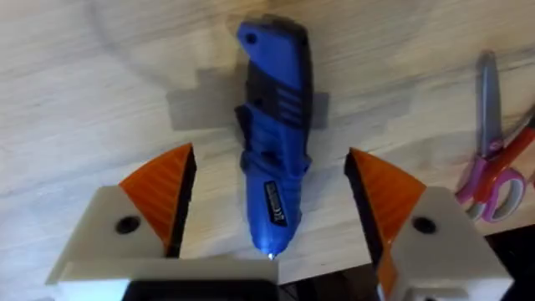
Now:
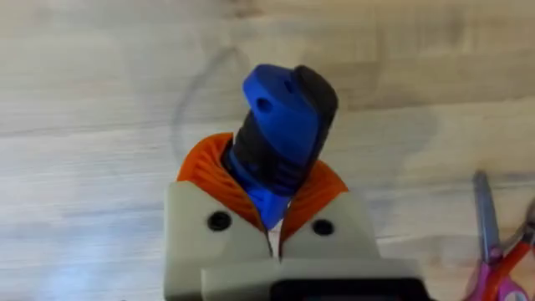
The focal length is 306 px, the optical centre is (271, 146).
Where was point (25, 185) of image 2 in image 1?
out of view
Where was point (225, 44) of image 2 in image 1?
out of view
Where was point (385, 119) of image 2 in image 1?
[356, 1]
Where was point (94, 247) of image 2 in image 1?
[25, 227]
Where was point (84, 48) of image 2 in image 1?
out of view
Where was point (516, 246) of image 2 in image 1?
[520, 133]
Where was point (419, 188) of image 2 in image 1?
[406, 88]
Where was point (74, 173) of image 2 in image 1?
out of view
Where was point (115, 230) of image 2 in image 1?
[41, 207]
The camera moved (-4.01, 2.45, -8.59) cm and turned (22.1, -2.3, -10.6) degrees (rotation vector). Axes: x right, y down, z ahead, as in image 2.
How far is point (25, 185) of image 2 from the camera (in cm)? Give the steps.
Same point in image 1: out of view, so can't triangulate
Depth by eye ≈ 31.7 cm
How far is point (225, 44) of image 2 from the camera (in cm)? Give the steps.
Same point in image 1: out of view, so can't triangulate
Depth by eye ≈ 28.4 cm
